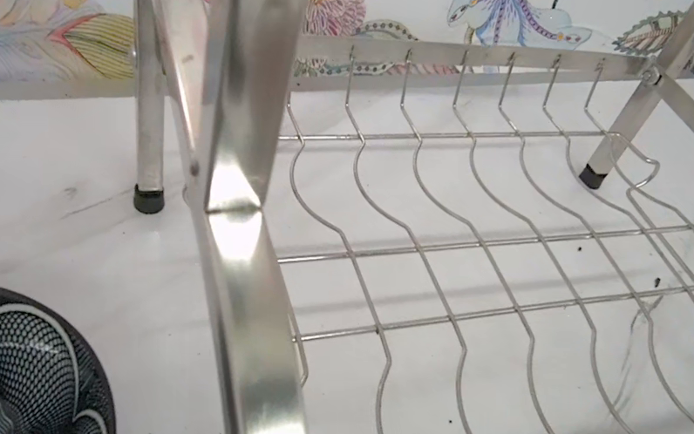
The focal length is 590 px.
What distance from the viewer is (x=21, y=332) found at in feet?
0.635

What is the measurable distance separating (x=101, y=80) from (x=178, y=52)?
300mm

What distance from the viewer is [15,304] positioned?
0.192m

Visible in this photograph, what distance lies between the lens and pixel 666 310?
1.185 ft

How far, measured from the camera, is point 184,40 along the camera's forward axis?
149 millimetres

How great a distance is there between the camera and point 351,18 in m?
0.475

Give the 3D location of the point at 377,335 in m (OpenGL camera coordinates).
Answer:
(0.015, -0.057, -0.294)

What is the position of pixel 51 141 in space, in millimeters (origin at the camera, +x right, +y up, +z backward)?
(-169, 39, -332)

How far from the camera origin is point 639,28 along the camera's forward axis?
61.5cm

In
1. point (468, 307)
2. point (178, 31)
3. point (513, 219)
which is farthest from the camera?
point (513, 219)

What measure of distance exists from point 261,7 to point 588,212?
0.371m

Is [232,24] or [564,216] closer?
[232,24]

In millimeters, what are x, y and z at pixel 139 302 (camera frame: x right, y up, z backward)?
(-99, -38, -272)

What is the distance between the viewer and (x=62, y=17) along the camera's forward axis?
381 millimetres

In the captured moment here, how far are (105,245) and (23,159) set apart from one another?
0.074 metres

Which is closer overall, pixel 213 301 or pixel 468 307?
pixel 213 301

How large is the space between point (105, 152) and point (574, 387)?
11.17 inches

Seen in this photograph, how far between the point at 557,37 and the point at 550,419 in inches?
15.75

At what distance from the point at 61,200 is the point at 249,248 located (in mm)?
237

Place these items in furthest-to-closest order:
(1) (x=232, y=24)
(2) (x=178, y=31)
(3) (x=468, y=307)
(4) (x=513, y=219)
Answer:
1. (4) (x=513, y=219)
2. (3) (x=468, y=307)
3. (2) (x=178, y=31)
4. (1) (x=232, y=24)

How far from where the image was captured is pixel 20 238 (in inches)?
11.04

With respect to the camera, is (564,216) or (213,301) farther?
(564,216)

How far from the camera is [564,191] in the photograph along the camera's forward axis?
1.386 feet
